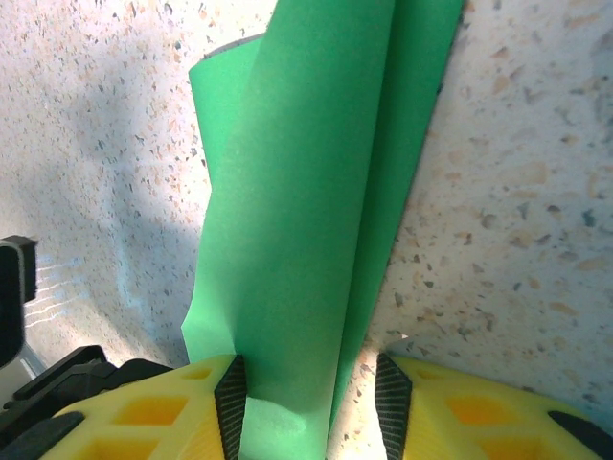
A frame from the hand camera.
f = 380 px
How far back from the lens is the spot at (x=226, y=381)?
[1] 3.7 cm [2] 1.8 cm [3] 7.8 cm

3

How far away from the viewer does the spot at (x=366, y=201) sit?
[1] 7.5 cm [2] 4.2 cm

1

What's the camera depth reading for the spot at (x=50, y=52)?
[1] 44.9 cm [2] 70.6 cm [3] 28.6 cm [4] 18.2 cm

4

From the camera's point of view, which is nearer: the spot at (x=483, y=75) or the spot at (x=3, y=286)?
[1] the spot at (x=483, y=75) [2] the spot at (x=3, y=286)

1

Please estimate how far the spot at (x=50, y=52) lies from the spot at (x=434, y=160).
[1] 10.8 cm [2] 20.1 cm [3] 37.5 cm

2

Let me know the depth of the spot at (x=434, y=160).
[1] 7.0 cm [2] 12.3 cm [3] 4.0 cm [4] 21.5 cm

1

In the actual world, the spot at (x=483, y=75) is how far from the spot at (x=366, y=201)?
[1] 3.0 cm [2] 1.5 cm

1

